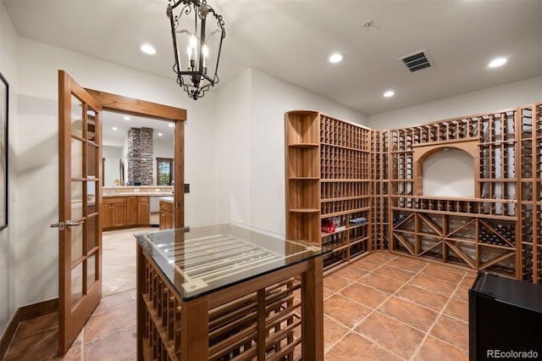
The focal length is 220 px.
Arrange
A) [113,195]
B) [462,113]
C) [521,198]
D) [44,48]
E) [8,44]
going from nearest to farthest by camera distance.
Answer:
1. [8,44]
2. [44,48]
3. [521,198]
4. [462,113]
5. [113,195]

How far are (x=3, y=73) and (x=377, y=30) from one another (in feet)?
10.5

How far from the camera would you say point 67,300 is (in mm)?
1722

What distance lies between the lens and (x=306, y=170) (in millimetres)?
3199

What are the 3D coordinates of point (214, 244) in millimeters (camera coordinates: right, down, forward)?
(-399, 453, 1583)

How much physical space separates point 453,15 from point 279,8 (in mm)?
1484

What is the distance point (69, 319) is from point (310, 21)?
3.17 m

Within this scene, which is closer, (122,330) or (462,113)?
(122,330)

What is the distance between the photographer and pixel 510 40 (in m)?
2.23

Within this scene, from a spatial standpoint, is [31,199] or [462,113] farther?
[462,113]

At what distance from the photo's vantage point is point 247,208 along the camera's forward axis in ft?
9.02

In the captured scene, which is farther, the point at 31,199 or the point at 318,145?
the point at 318,145

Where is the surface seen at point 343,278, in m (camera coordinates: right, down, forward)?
(0.98, 1.32, 3.01)

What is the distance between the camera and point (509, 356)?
120cm

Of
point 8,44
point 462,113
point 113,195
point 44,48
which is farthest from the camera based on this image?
point 113,195

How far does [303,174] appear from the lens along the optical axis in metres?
3.23

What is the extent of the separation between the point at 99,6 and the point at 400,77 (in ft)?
11.1

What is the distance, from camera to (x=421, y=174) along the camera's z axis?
3.89 meters

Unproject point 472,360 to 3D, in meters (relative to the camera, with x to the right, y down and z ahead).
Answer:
(1.19, 1.06, 1.31)

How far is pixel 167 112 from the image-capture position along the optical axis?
2.89m

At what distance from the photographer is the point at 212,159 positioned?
3312 mm

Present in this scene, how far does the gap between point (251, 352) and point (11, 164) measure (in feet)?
8.36

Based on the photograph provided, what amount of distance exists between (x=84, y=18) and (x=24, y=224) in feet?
6.35
